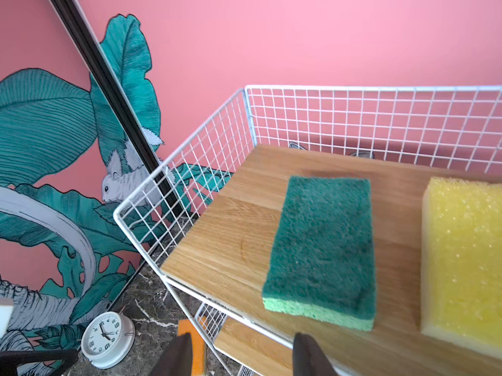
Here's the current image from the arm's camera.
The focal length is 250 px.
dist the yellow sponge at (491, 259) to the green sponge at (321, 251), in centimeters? 10 centimeters.
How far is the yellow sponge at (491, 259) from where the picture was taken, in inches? 6 inches.
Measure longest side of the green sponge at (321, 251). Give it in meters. 0.11 meters.
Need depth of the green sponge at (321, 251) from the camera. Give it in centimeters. 18 centimeters.
